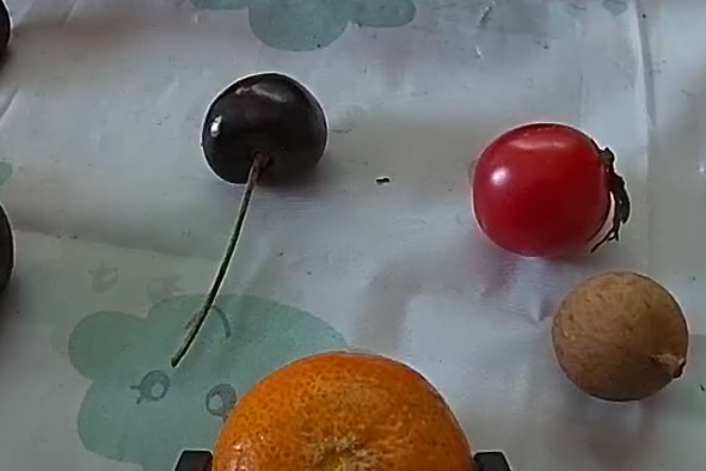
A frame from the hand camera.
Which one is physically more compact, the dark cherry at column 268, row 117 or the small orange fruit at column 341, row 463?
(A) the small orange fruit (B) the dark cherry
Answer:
B
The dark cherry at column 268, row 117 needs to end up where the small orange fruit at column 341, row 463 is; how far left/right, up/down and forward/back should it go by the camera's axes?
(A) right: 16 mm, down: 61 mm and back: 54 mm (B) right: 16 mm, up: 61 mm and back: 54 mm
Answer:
A
